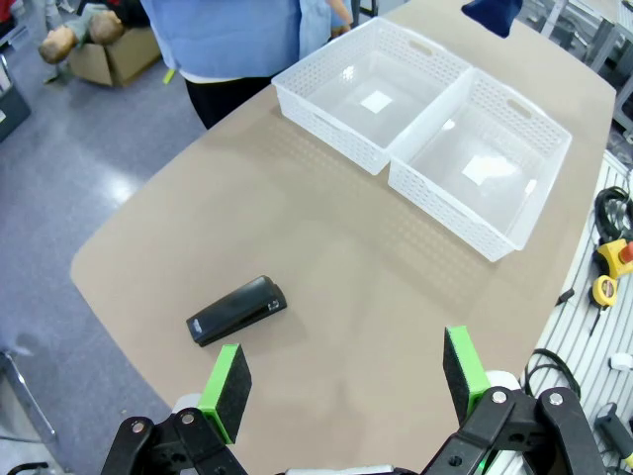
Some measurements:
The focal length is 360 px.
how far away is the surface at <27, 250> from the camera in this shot 147.7 centimeters.
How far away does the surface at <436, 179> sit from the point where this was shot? 52.5 centimeters.
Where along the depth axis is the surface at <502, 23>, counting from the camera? 37.8 centimeters.
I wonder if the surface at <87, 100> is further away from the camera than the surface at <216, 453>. Yes.
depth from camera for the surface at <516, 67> 67.1 centimeters.
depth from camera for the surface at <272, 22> 58.8 centimeters.
